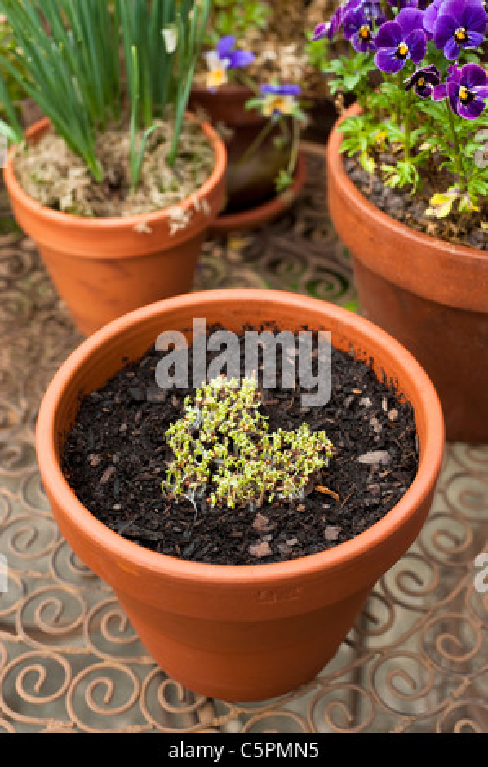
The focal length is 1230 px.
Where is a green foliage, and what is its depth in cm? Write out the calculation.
Location: (239, 451)
Edge pixels: (167, 436), (325, 465)
Apparent size = √((325 − 167)² + (465 − 436)²) = 161 px
Real size ≈ 9.1 cm
Depth = focal length × real size / apparent size = 1230 × 9.1 / 161 = 69.5 cm
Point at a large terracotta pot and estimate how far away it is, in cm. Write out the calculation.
Location: (245, 599)
Edge pixels: (212, 292), (258, 697)
Apparent size = √((258 − 212)² + (697 − 292)²) = 408 px
Real size ≈ 21.7 cm
Depth = focal length × real size / apparent size = 1230 × 21.7 / 408 = 65.4 cm
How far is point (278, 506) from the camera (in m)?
0.68
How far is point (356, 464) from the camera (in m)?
0.70
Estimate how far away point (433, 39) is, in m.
0.68
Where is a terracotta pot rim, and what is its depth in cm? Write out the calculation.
Location: (235, 570)
Edge pixels: (39, 449), (441, 449)
Apparent size = 441 − 39 = 402 px
Real size ≈ 20.9 cm
Depth = focal length × real size / apparent size = 1230 × 20.9 / 402 = 63.9 cm
